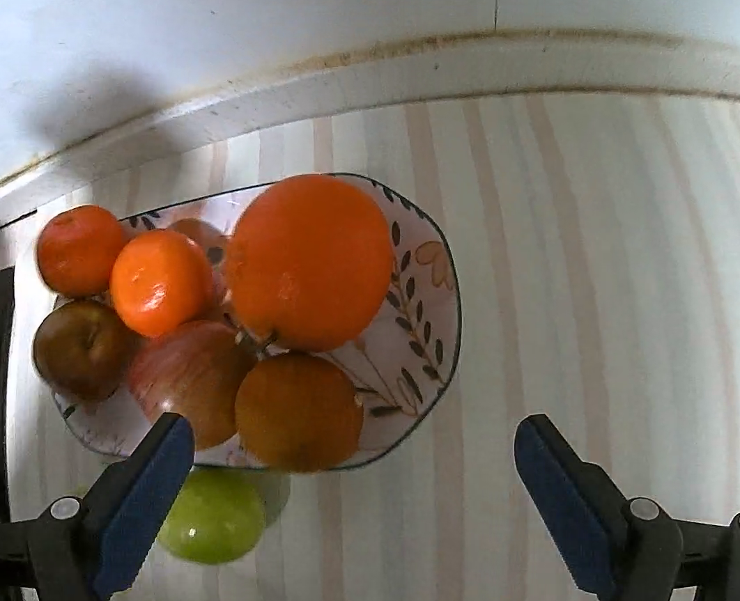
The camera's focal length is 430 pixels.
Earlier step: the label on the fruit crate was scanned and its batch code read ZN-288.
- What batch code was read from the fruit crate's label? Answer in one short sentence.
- The batch code was ZN-288.
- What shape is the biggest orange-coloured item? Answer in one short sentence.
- It is round, like a ball.
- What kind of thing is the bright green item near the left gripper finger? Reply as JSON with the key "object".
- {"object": "fruit"}
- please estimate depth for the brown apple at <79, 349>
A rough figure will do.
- 203 millimeters
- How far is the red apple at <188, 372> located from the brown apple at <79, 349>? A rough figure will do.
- 87 millimeters
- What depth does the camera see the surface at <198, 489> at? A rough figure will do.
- 185 millimeters
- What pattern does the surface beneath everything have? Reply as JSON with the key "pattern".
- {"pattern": "stripes"}
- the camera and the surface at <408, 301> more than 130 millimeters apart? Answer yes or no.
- yes
